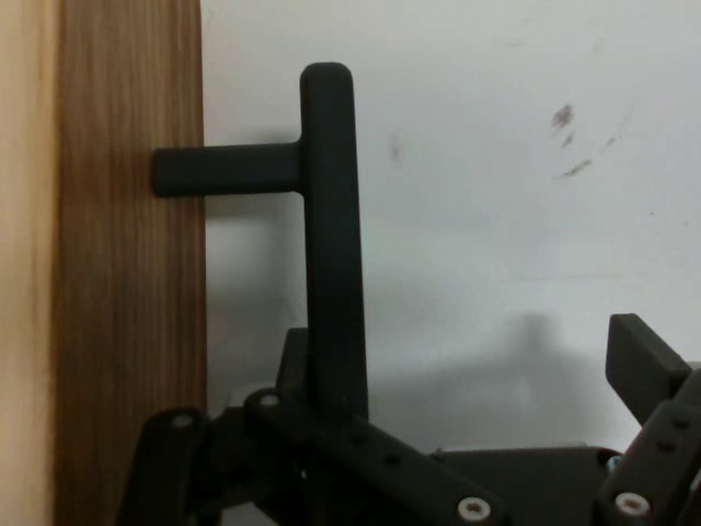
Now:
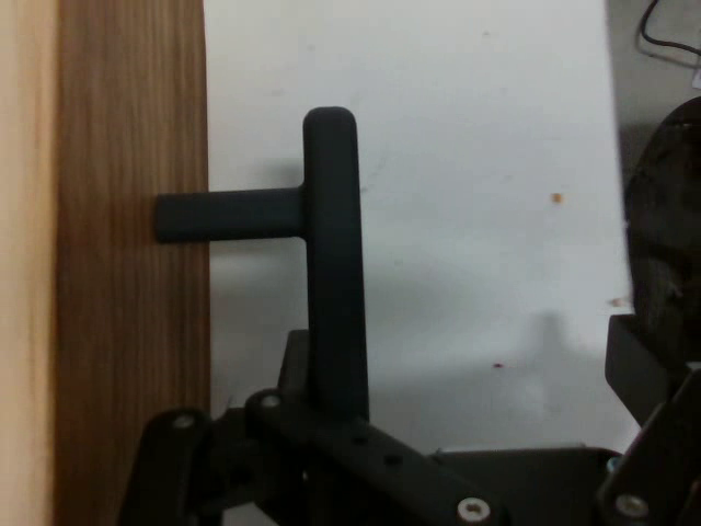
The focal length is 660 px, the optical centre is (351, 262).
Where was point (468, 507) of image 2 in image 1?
on the gripper
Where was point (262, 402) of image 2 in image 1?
on the gripper
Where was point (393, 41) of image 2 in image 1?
out of view
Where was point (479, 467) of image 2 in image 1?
on the gripper
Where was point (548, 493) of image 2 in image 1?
on the gripper
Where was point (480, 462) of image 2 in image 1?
on the gripper
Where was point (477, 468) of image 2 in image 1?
on the gripper
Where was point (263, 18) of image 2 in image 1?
out of view
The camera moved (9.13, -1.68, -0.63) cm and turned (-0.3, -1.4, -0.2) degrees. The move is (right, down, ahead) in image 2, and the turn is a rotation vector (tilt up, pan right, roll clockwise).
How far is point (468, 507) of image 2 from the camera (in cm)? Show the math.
Same point in image 1: it moves with the camera, so can't triangulate
Estimated depth ≈ 9.6 cm
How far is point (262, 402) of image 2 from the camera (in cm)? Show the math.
Same point in image 1: it moves with the camera, so can't triangulate
Estimated depth ≈ 13.5 cm
